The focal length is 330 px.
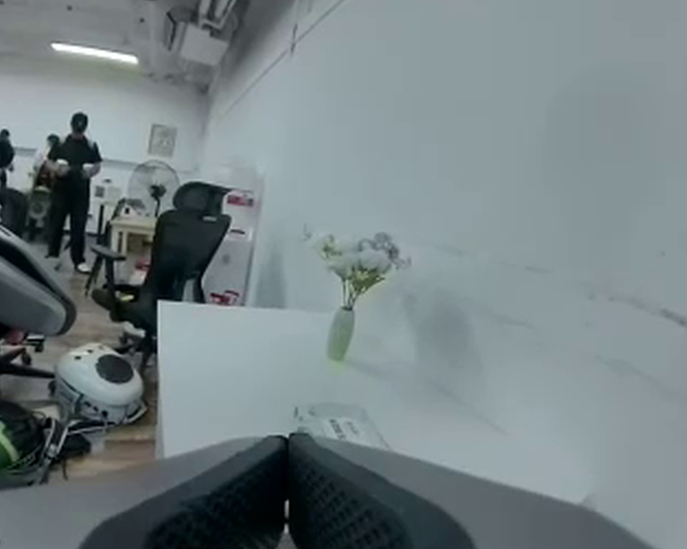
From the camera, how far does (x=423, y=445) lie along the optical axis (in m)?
0.579

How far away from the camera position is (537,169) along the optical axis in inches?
27.02

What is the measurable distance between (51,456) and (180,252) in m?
1.188

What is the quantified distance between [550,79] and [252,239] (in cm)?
199.4

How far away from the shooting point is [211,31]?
3193 millimetres

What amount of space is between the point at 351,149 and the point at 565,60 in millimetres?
866

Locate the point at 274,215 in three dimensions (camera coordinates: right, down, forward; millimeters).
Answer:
(-421, -368, 1998)

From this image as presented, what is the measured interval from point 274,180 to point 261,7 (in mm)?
2486

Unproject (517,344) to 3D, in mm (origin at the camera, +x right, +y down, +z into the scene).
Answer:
(380, 150, 694)

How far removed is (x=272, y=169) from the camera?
2.120 m

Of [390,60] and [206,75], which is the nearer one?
[390,60]

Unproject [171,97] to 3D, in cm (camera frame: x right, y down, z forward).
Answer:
(-285.4, -308.3, 476.0)

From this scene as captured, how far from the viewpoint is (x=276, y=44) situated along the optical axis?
235.5cm

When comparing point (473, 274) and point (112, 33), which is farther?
point (112, 33)

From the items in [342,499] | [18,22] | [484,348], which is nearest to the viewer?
[342,499]

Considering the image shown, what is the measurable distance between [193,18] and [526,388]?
463.3cm

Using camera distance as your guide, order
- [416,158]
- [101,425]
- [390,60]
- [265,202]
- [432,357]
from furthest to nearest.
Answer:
[265,202] > [101,425] > [390,60] > [416,158] > [432,357]

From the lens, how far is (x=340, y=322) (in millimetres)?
846

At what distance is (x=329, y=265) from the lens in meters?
0.749

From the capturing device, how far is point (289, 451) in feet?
0.344

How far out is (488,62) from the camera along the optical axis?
78.9 cm

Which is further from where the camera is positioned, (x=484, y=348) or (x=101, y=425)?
(x=101, y=425)

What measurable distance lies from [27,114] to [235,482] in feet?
22.412
